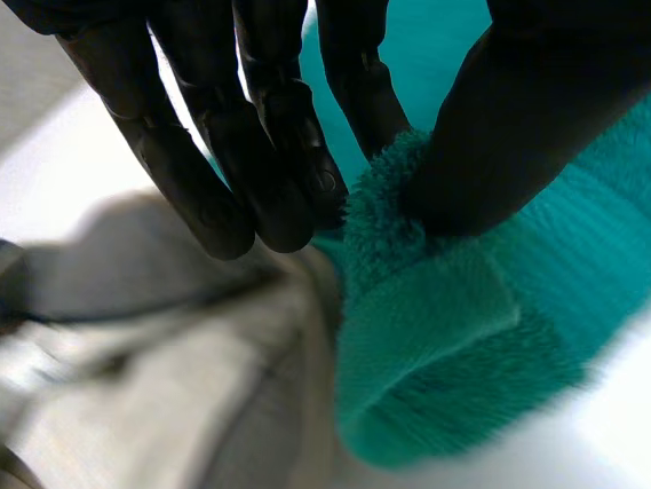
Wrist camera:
point (x=544, y=442) vs point (x=191, y=197) depth delta = 7.4 cm
point (x=449, y=486) vs point (x=231, y=124) depth delta = 6.8 cm
point (x=2, y=101) range from camera = 54.4 cm
point (x=7, y=149) depth = 56.2 cm
